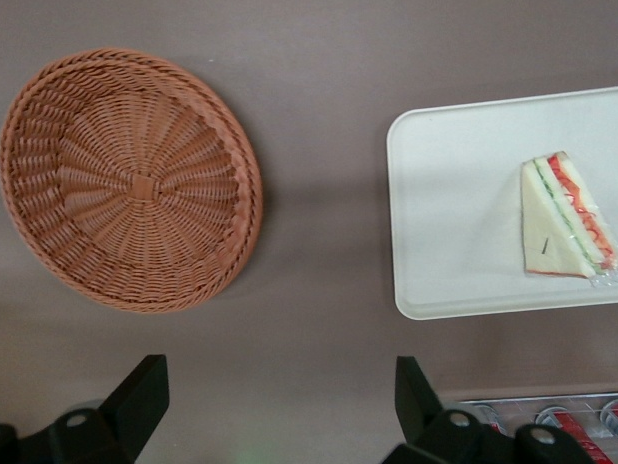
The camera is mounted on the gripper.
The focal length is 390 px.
Please estimate how far the reddish-brown wicker basket seen at x=132, y=182 lies from the spot at pixel x=611, y=424.
Answer:
71.2 cm
Please tell me the depth of the cream-beige tray seen at x=440, y=211 as seen from the camera.
Answer:
47.3 cm
How far would I have to move to get from the sandwich seen at x=570, y=220 to the cream-beige tray seen at x=440, y=211 in a straight line?
Answer:
13.5 cm
If I'm looking through this camera, how far away is the reddish-brown wicker basket seen at x=132, y=182?
Answer:
46.7 cm
